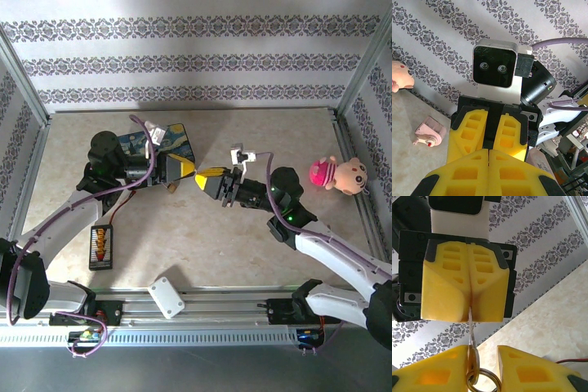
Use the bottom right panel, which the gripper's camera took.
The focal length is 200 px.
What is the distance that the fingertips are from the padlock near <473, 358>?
about 1.4 cm
